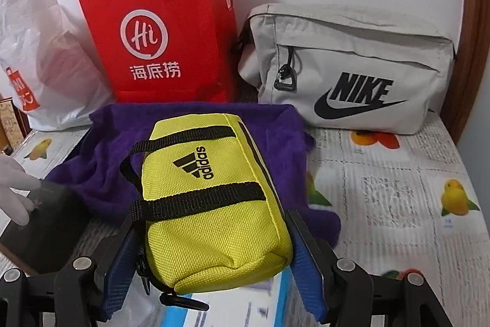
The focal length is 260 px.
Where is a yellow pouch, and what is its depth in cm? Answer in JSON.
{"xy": [210, 211], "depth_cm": 9.9}
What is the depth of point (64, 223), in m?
0.26
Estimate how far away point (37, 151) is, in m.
0.44
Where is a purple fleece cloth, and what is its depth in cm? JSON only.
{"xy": [90, 173], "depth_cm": 35.2}
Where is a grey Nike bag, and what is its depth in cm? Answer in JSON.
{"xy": [357, 69], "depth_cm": 29.1}
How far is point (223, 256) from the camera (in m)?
0.09
